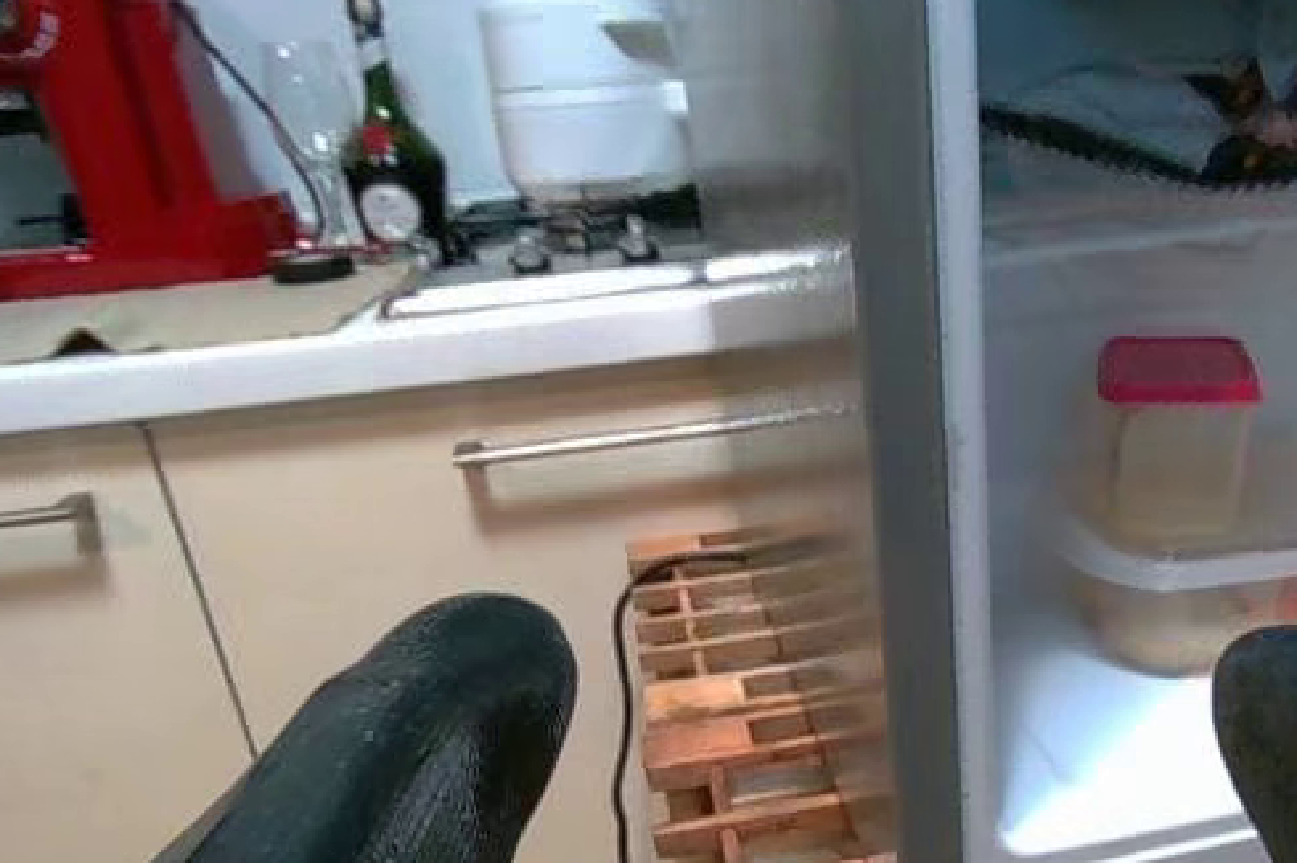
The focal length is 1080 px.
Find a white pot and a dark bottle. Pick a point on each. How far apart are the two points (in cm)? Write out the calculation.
White pot: at (581, 144), depth ≈ 95.1 cm
Dark bottle: at (393, 165), depth ≈ 98.9 cm
Gap in the image plane ≈ 18.1 cm
Depth gap = 98.9 − 95.1 = 3.8 cm
Total distance = √(gap in the image plane² + depth gap²) = √(18.1² + 3.8²) = 18.5 cm
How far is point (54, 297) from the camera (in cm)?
87.6
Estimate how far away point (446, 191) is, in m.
1.030
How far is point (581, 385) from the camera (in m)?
0.716
